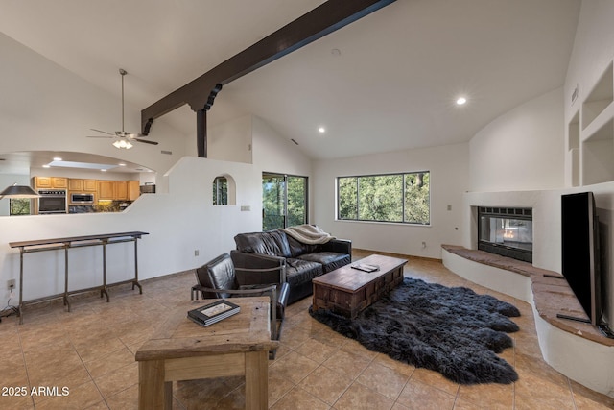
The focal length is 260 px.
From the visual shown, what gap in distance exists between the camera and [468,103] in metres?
4.09

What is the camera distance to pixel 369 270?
341cm

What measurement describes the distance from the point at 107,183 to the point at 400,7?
9.30m

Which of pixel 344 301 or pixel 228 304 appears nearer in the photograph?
pixel 228 304

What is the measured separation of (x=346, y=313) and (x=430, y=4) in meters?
3.42

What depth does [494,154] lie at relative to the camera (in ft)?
14.4

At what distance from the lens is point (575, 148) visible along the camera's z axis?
3012 mm

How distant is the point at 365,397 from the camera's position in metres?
1.79

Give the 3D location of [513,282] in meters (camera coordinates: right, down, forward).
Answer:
(2.85, 1.07, 3.54)

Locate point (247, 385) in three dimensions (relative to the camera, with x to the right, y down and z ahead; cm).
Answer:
(-32, 96, 136)

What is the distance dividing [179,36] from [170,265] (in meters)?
3.64

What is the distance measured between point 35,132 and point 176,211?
114 inches

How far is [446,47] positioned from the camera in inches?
123

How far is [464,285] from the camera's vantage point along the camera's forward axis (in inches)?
159

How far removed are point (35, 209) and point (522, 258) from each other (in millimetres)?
10516

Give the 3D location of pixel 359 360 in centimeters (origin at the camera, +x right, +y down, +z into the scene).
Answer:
(45, 133, 220)

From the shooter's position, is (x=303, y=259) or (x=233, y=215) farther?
(x=233, y=215)

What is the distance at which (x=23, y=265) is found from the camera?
3258 millimetres

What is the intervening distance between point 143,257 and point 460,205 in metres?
6.06

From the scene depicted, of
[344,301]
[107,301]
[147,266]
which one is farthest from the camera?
[147,266]

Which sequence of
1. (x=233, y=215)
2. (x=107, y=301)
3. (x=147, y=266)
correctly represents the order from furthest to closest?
(x=233, y=215) > (x=147, y=266) > (x=107, y=301)

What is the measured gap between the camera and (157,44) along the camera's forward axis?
3.81 meters
